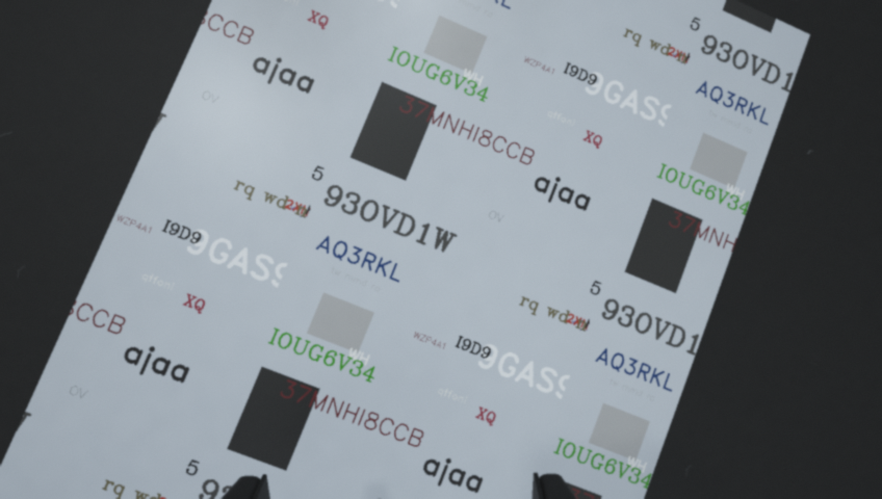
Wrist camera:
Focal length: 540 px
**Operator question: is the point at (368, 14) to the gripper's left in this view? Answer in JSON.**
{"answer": true}

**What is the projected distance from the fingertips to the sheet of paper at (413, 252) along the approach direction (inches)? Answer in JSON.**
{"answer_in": 3.4}

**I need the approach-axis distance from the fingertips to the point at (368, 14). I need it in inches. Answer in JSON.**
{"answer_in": 4.7}

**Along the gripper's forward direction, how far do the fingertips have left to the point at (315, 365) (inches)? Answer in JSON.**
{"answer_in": 2.7}

